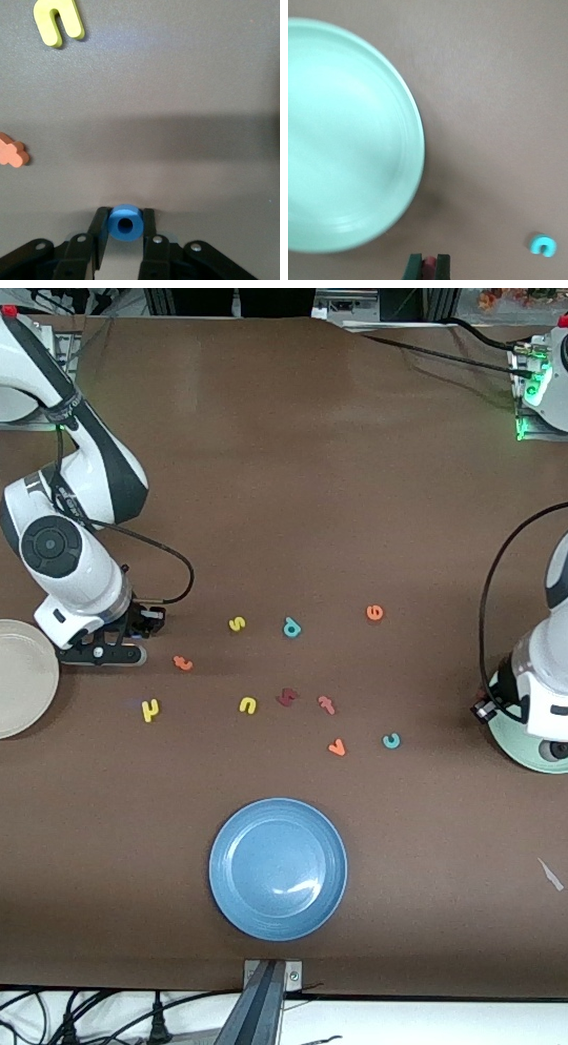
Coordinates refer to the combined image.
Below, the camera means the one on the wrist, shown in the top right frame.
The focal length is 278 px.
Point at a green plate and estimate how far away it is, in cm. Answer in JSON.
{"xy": [307, 135], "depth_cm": 25.2}
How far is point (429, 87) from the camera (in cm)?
25.4
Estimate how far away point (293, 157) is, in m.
0.26
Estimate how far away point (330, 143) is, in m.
0.26
